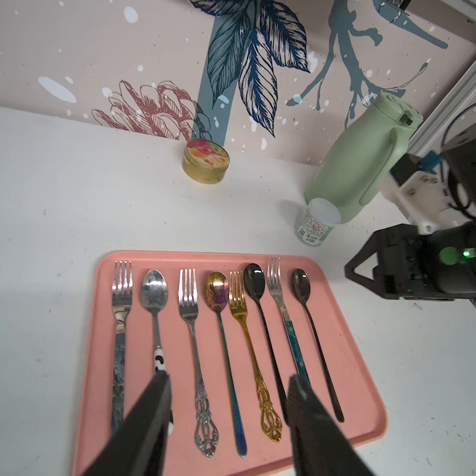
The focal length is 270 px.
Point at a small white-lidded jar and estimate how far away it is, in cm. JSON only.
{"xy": [319, 219], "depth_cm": 50.9}
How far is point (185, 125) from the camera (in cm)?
64.6
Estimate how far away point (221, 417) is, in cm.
30.7
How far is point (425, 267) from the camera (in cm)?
25.1
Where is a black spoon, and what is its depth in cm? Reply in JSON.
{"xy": [253, 273], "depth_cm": 42.7}
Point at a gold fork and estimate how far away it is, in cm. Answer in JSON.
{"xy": [269, 417], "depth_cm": 32.3}
